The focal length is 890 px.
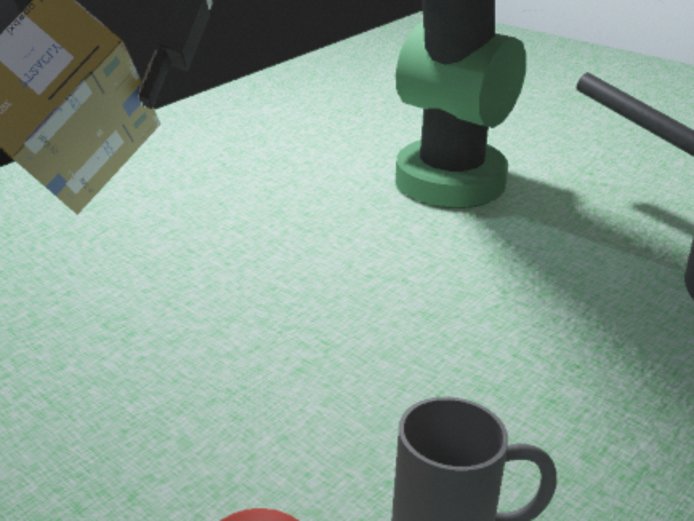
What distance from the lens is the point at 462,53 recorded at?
37.04 inches

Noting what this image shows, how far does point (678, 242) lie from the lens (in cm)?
96.4

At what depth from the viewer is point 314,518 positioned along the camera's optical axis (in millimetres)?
621

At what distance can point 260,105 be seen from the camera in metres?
1.275

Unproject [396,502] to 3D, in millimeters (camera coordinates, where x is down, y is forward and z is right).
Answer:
(155, 573, 31)

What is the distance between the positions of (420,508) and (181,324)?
0.340 meters

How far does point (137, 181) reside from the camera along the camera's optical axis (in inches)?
41.69

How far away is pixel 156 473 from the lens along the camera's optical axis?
64.9 cm

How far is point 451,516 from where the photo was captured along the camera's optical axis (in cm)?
54.6

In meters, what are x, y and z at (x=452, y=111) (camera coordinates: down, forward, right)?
(-0.160, 0.978, 0.112)

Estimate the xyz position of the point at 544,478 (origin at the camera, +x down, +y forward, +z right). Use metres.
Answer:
(0.137, 0.575, 0.123)

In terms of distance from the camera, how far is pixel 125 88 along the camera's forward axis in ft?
1.845

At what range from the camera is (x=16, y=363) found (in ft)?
2.473
